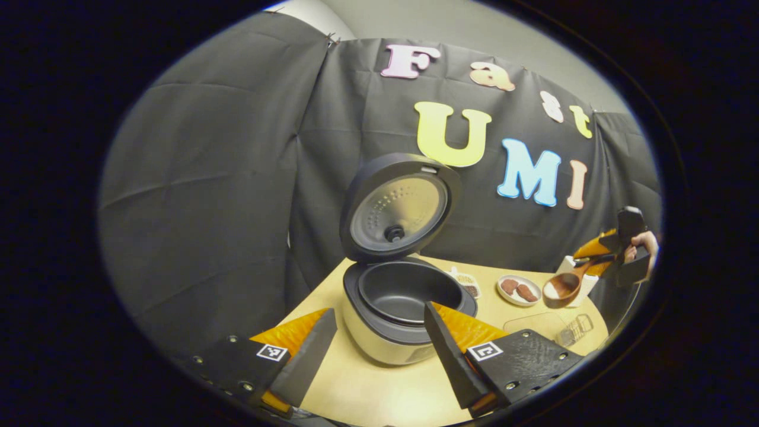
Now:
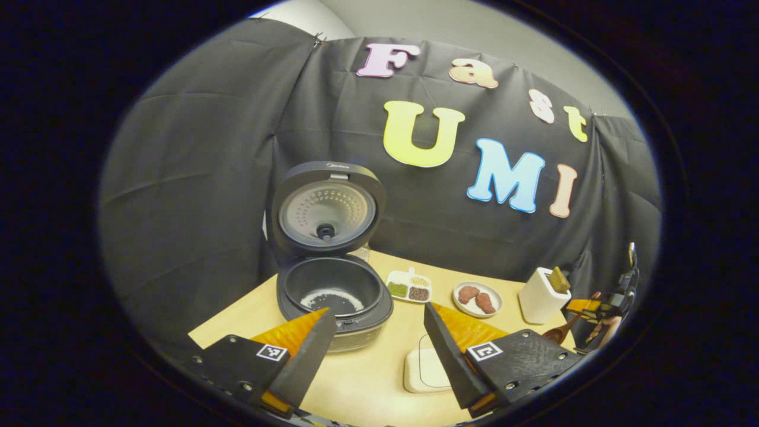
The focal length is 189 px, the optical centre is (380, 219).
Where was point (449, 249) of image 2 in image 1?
[484, 246]
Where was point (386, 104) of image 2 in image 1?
[417, 105]
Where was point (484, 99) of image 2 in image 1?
[504, 101]
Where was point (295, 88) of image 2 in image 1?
[316, 87]
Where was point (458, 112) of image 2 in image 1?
[485, 113]
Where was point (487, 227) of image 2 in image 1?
[517, 223]
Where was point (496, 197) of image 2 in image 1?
[523, 193]
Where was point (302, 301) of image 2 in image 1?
[367, 312]
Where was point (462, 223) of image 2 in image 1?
[495, 220]
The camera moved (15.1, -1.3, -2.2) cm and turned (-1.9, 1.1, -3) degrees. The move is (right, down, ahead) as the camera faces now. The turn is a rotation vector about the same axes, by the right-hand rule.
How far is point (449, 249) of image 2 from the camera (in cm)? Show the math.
Match in image 1: (484, 246)
Lens distortion: too large to triangulate
Depth by eye: about 85.1 cm
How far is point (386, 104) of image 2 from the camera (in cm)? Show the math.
Match in image 1: (417, 105)
Lens distortion: too large to triangulate
Depth by eye: about 73.0 cm
